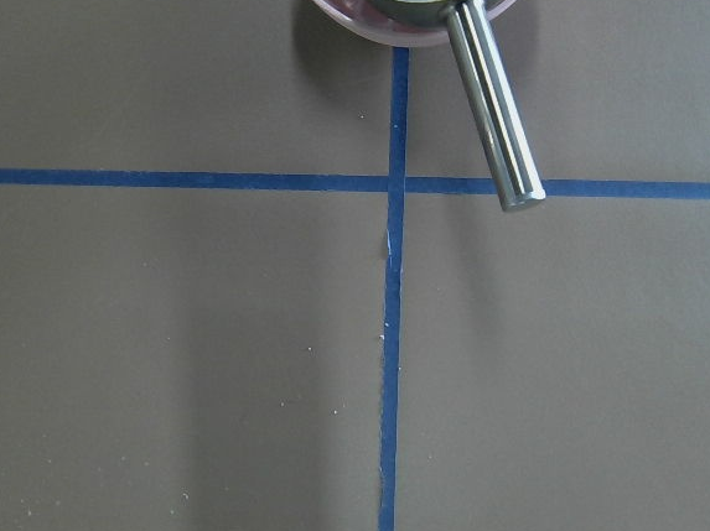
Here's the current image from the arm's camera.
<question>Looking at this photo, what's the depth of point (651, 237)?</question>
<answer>about 344 mm</answer>
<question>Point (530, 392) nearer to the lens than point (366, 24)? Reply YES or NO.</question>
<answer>NO</answer>
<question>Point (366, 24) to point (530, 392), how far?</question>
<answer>about 236 mm</answer>
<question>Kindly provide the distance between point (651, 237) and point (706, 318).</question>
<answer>about 60 mm</answer>
